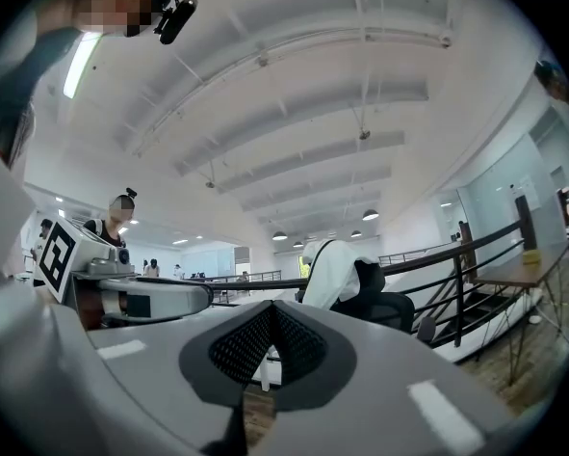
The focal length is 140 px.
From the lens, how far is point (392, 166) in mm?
3890

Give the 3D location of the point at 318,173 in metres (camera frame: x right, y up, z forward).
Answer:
(1.015, 1.635, 4.191)

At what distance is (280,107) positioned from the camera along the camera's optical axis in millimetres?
2184

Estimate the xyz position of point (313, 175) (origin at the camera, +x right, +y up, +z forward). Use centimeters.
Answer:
(89.0, 158.5, 431.1)

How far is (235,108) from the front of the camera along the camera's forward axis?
2076mm

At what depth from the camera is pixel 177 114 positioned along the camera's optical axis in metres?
1.797

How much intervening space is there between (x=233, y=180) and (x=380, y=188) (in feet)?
16.980

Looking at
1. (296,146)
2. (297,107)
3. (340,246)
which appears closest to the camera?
(340,246)

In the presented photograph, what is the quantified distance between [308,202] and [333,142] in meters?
2.590

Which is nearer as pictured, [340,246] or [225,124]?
[340,246]

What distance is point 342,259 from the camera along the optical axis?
1.262 ft

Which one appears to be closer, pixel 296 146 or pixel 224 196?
pixel 296 146

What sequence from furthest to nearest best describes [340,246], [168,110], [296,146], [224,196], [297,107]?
[224,196] > [296,146] > [297,107] > [168,110] > [340,246]

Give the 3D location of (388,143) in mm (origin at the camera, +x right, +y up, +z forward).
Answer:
(2630, 2114, 2986)

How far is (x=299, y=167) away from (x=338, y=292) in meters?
3.927

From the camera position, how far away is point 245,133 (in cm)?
263.5

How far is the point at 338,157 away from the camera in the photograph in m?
3.612

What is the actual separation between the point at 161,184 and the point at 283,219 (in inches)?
177.35

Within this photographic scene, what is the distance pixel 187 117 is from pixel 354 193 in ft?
17.583

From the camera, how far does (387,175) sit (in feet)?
13.579

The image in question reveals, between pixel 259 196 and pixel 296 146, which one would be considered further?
pixel 259 196

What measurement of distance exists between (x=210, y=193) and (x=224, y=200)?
62.2cm

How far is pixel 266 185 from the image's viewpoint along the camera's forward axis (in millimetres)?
4515
